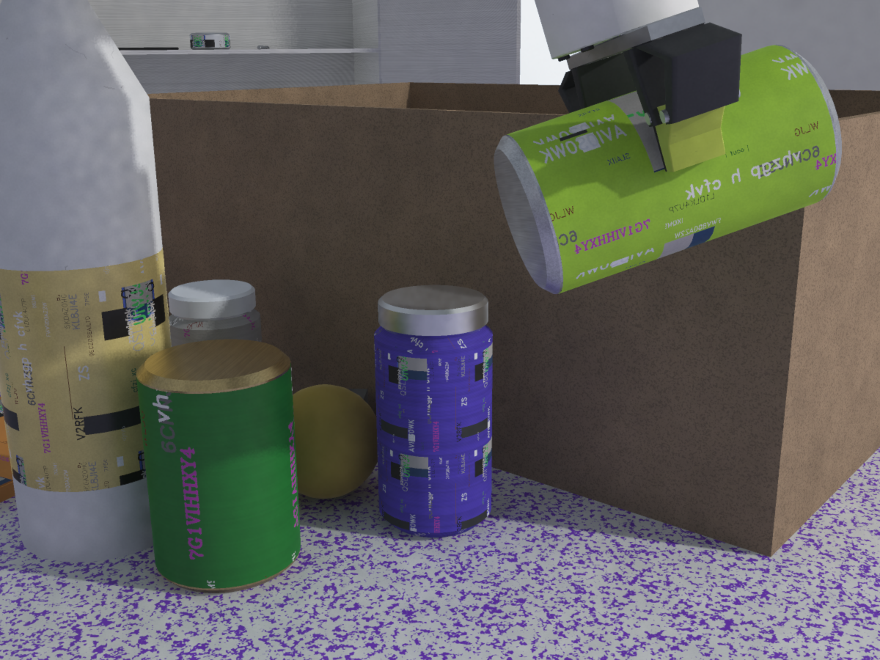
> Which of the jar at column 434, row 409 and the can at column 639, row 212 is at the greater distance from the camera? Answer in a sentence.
Comparing the jar at column 434, row 409 with the can at column 639, row 212, the object at greater depth is the jar.
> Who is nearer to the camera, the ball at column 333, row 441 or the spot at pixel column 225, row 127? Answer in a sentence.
Measured from the camera, the closer of the ball at column 333, row 441 and the spot at pixel column 225, row 127 is the ball at column 333, row 441.
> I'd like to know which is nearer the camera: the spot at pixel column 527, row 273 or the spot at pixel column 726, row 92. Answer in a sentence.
The spot at pixel column 527, row 273 and the spot at pixel column 726, row 92 differ in depth, and the closer of them is the spot at pixel column 726, row 92.
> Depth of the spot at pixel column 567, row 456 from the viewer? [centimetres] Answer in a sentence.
The depth of the spot at pixel column 567, row 456 is 57.2 centimetres.
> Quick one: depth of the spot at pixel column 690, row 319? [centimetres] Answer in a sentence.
The distance from the camera to the spot at pixel column 690, row 319 is 50.1 centimetres.
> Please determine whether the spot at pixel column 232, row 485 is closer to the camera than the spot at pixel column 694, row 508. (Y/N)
Y.
